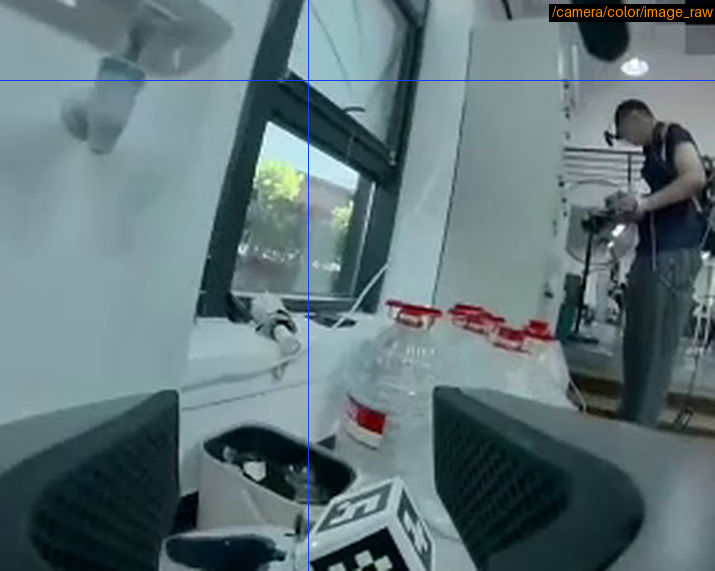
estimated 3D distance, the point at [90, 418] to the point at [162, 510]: 3 cm
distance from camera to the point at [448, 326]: 104 cm
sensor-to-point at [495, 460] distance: 7 cm
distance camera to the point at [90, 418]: 7 cm
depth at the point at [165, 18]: 14 cm
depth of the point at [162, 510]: 8 cm
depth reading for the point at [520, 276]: 144 cm
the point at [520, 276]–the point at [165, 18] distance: 150 cm
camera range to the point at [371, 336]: 117 cm
